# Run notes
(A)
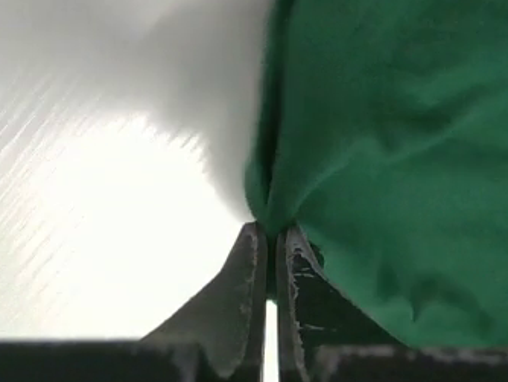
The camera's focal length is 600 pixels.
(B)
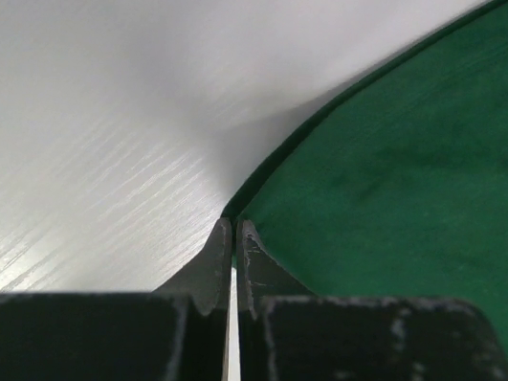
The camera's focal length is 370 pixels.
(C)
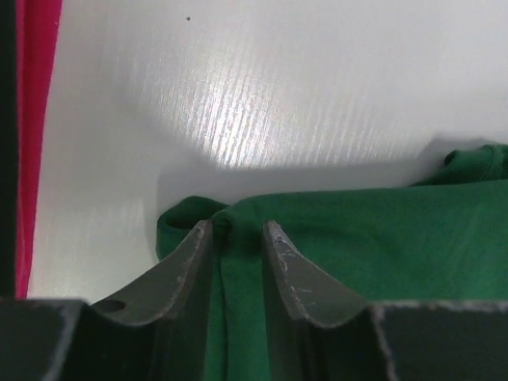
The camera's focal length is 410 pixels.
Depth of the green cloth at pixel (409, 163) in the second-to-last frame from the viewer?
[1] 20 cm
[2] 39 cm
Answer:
1
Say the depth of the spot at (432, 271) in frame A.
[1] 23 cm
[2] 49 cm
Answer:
1
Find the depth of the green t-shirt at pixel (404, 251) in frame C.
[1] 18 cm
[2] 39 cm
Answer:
1
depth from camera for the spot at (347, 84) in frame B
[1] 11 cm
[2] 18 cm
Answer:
2
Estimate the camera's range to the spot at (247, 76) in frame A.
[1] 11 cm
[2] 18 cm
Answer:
2
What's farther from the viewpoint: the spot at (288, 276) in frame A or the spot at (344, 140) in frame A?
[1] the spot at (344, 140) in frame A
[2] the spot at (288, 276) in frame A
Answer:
1
